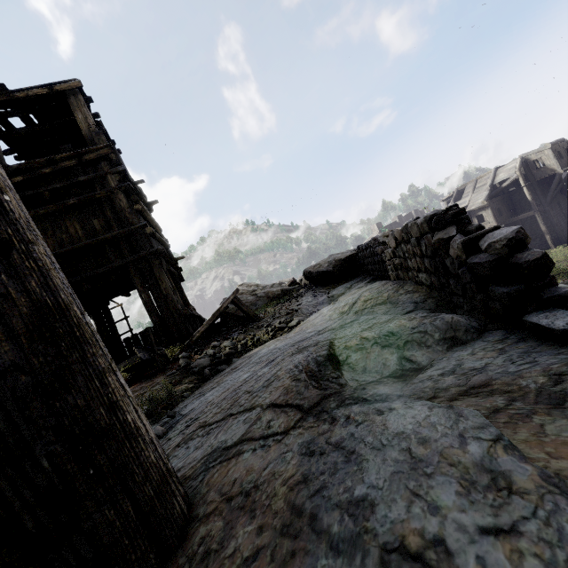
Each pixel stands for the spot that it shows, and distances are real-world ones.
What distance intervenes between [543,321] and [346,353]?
1.02 metres

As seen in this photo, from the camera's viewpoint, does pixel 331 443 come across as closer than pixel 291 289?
Yes

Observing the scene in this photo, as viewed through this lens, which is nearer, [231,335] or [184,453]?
[184,453]

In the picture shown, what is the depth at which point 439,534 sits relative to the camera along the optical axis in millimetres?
596

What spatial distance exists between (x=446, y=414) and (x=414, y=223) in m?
1.71

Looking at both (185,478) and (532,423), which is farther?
(185,478)

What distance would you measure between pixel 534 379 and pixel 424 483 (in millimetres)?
612

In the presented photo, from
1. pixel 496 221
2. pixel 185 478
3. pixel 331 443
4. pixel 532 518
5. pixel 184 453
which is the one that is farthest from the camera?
pixel 496 221

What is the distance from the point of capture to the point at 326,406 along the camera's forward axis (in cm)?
137

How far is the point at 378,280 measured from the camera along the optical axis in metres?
5.52

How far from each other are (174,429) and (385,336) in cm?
174

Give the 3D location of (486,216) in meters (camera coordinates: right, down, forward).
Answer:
(21.75, -7.19, 30.45)

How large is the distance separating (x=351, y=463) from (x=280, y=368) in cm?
124

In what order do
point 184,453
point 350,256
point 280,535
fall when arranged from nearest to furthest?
1. point 280,535
2. point 184,453
3. point 350,256

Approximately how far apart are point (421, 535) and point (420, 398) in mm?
679

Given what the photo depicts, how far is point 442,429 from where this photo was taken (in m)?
0.93

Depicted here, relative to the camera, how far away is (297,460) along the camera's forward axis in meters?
1.05

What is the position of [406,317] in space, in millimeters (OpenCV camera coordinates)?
(912, 249, 2123)

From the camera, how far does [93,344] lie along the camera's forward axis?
0.99 meters

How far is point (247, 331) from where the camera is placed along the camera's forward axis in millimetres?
5844

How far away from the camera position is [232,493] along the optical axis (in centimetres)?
102

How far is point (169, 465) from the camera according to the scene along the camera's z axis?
1.08m

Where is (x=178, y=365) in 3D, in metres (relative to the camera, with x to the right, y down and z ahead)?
(-1.68, 1.30, 4.53)
